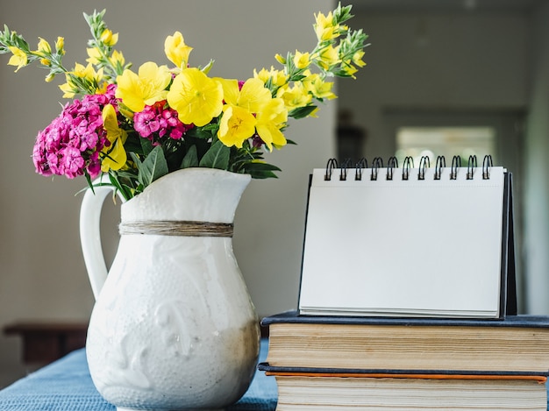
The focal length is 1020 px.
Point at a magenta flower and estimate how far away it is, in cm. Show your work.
Pixel: (74, 138)
Endpoints: (47, 174), (114, 86)
Size in the image = sqrt((114 - 47)**2 + (174 - 86)**2) = 111 px
Physical size ~ 9.6 cm
Distance = focal length * physical size / size in the image = 1020 * 9.6 / 111 = 88.2 cm
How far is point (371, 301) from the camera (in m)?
0.877
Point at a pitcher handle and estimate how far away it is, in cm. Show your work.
Pixel: (93, 235)
Endpoints: (93, 182), (96, 299)
Size in the image = sqrt((96 - 93)**2 + (299 - 182)**2) = 117 px
Physical size ~ 11.4 cm
Distance = focal length * physical size / size in the image = 1020 * 11.4 / 117 = 99.4 cm
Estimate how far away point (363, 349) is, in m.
0.851
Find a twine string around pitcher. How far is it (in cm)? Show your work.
Pixel: (177, 228)
Endpoints: (118, 227), (232, 230)
Size in the image = sqrt((232 - 118)**2 + (230 - 227)**2) = 114 px
Physical size ~ 10.3 cm
Distance = focal length * physical size / size in the image = 1020 * 10.3 / 114 = 92.2 cm
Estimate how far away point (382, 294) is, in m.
0.877
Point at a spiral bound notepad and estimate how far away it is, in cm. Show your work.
Pixel: (409, 241)
Endpoints: (304, 244), (511, 237)
Size in the image = sqrt((511 - 304)**2 + (244 - 237)**2) = 207 px
Physical size ~ 18.3 cm
Distance = focal length * physical size / size in the image = 1020 * 18.3 / 207 = 90.2 cm
